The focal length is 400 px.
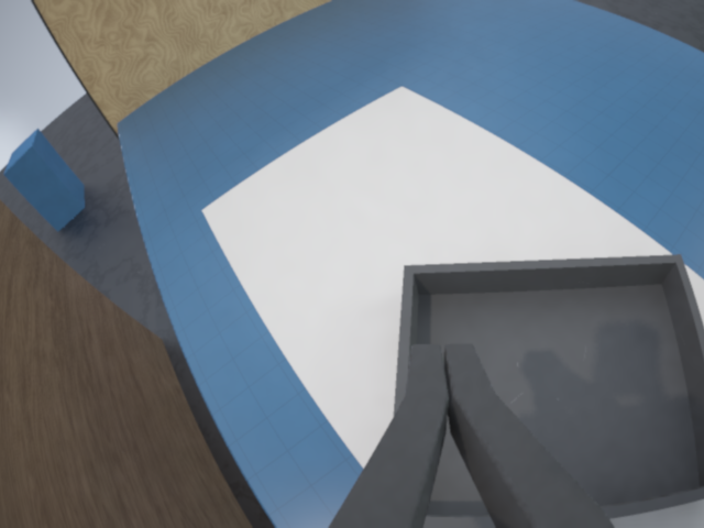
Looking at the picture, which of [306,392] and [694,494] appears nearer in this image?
[694,494]

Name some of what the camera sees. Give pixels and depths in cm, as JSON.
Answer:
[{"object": "tray", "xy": [580, 374], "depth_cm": 21.9}]

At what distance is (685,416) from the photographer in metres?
0.177

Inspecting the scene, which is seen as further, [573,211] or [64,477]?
[64,477]

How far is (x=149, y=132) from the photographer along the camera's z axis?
23.25 inches

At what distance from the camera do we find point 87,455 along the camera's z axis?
0.464 metres

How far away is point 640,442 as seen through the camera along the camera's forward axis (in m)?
0.180

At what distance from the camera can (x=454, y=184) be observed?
342 millimetres

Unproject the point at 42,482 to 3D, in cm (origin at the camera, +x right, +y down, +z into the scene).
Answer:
(-40.1, 26.9, 34.1)

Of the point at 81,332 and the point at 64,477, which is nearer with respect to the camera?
the point at 64,477

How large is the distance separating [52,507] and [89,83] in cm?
70.0

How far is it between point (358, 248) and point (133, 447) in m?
0.601

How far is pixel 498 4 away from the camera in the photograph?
0.574 meters

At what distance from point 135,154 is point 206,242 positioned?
0.306 m

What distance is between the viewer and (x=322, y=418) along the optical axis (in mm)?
254

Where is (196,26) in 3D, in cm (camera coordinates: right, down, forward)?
(-32.2, -46.5, 65.1)

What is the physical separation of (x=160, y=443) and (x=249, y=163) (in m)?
0.609

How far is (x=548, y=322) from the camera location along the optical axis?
0.245 meters
